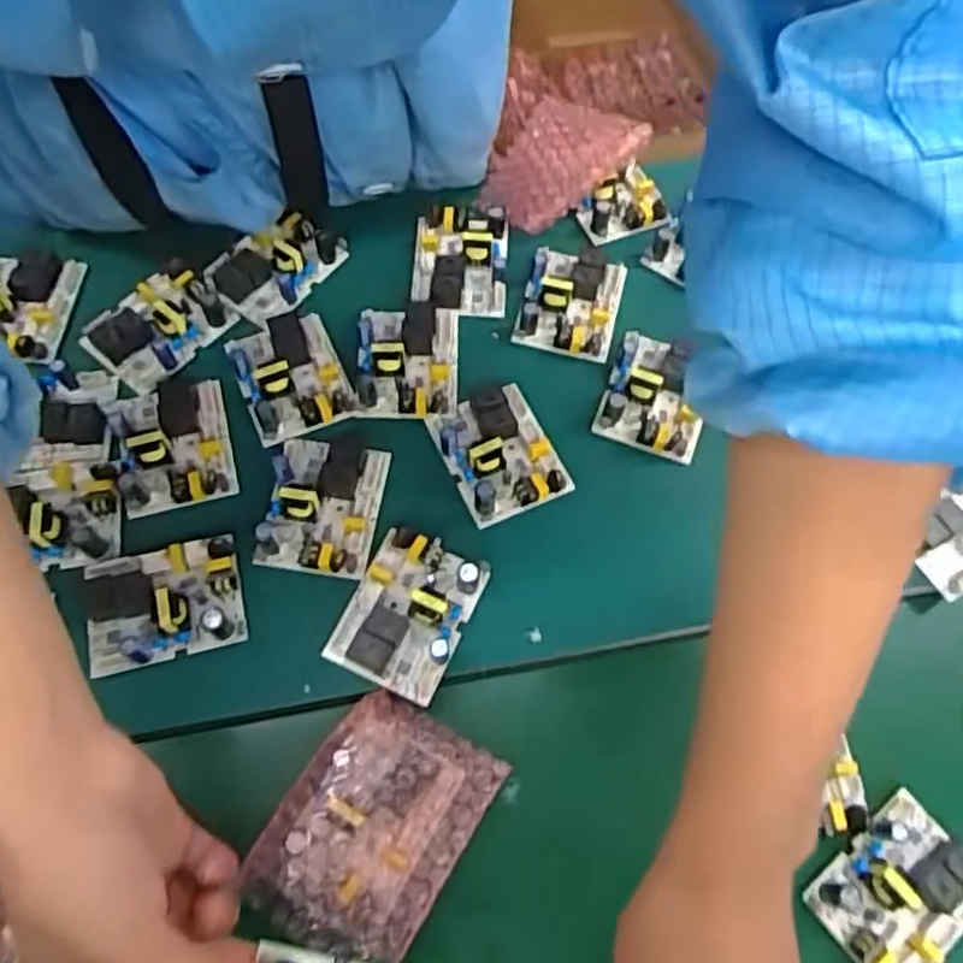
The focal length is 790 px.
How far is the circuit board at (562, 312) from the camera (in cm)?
51.3
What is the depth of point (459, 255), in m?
0.519
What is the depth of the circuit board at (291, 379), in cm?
47.7
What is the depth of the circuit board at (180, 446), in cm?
45.5
